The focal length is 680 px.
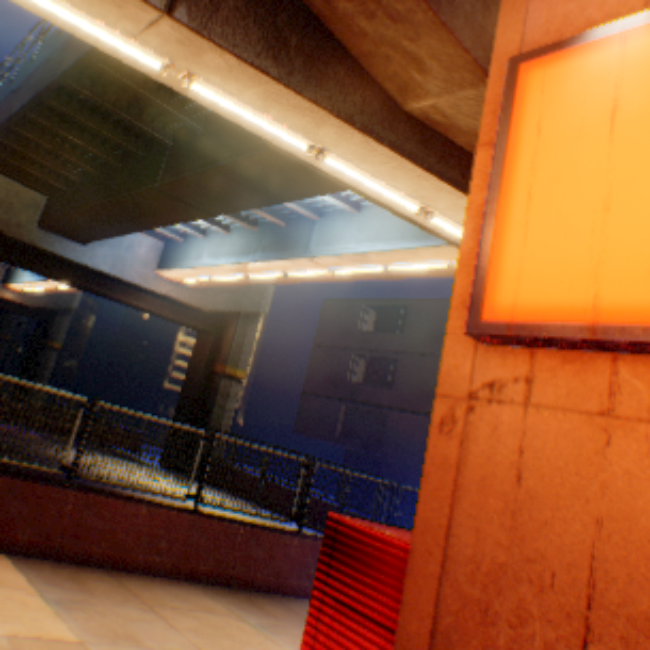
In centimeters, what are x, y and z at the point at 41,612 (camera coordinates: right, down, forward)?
(-311, 301, 787)

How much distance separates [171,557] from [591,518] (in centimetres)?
936

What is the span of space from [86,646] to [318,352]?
37210 millimetres

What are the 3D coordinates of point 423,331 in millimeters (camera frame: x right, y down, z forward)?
(5089, -14, 38385)

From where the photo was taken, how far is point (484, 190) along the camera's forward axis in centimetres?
407

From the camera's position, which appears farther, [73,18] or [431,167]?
[431,167]

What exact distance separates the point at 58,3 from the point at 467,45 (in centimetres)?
469

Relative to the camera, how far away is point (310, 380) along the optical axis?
4435 centimetres

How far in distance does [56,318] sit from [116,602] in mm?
46928

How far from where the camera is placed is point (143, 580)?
10.6m

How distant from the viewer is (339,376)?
4238 cm

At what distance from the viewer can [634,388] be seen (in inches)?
125

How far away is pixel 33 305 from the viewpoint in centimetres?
5041

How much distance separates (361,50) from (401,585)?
6322 millimetres

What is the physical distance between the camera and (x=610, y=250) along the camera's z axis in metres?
3.18

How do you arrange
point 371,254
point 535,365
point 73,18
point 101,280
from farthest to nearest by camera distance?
point 101,280 > point 371,254 > point 73,18 > point 535,365

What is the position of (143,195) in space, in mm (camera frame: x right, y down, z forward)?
(-5100, -3666, 18375)

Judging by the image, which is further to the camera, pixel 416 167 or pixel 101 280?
pixel 101 280

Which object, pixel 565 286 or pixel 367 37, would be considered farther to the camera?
pixel 367 37

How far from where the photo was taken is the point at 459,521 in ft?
12.0

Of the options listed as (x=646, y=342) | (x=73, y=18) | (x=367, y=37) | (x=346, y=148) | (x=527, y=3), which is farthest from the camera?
(x=346, y=148)

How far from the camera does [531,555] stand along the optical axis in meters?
3.35

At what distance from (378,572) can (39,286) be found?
147 feet
